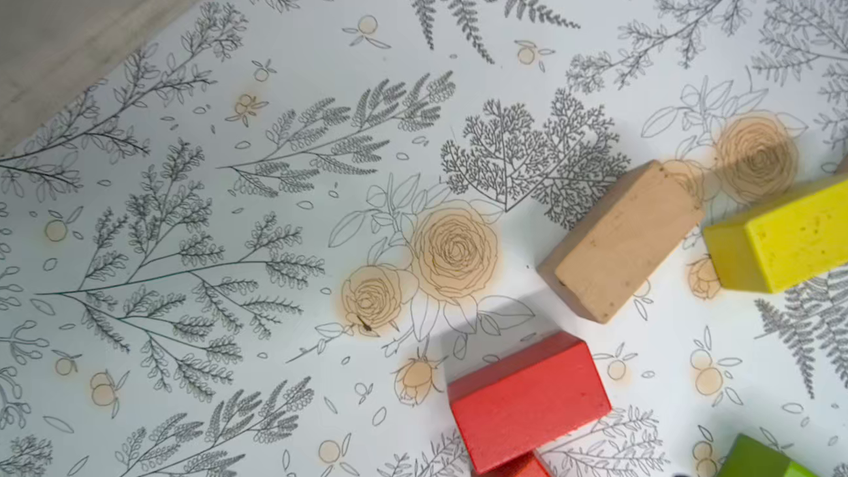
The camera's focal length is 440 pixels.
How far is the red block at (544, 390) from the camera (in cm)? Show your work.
Real size ≈ 5.8 cm
Endpoints: (460, 431), (595, 367)
Size in the image = sqrt((595 - 460)^2 + (431 - 367)^2) = 149 px
Depth = focal length * real size / size in the image = 440 * 5.8 / 149 = 17.1 cm
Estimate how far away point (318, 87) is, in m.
0.198
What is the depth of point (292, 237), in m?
0.196
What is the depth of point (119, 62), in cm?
19.4
